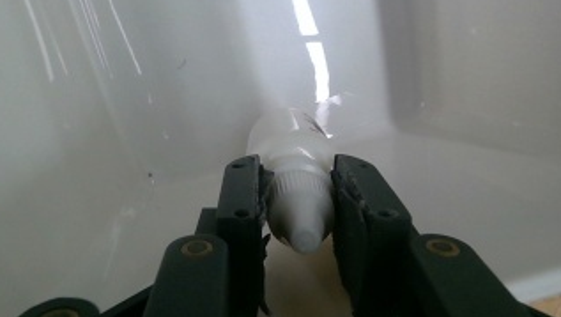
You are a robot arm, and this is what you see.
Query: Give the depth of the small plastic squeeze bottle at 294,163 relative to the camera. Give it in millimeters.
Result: about 107 millimeters
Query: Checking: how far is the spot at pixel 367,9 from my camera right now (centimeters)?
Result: about 18.4 centimeters
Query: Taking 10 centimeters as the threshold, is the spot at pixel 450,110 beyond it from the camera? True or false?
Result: true
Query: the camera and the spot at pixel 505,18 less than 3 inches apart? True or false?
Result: false
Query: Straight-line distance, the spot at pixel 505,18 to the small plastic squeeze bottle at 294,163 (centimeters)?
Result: about 11.1 centimeters
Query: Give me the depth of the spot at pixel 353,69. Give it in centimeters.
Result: about 19.0 centimeters
